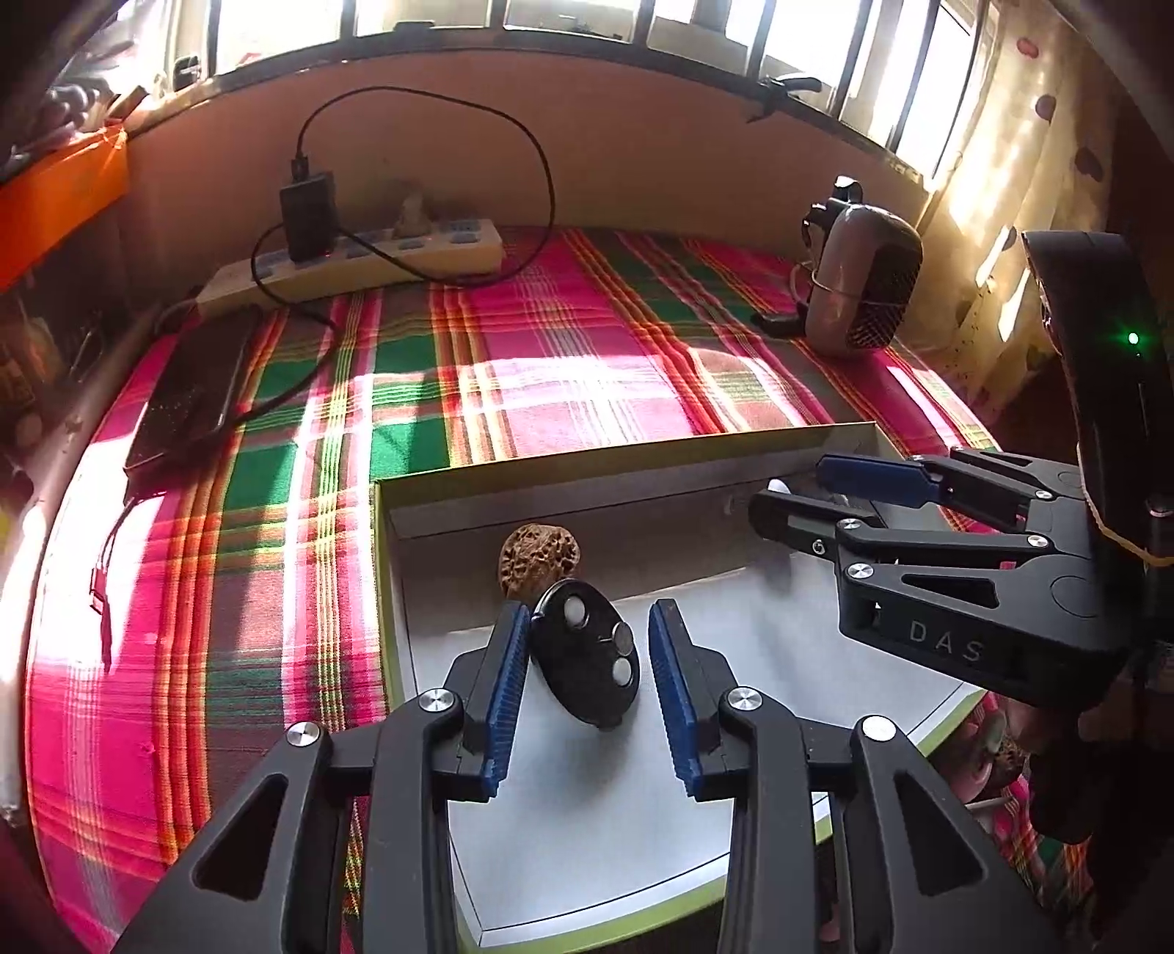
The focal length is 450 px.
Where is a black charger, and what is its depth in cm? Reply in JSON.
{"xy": [308, 216], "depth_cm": 24.4}
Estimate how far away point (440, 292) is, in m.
0.291
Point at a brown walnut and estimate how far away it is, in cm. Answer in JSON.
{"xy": [540, 558], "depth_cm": 13.7}
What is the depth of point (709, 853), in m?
0.108
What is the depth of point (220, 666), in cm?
11.8
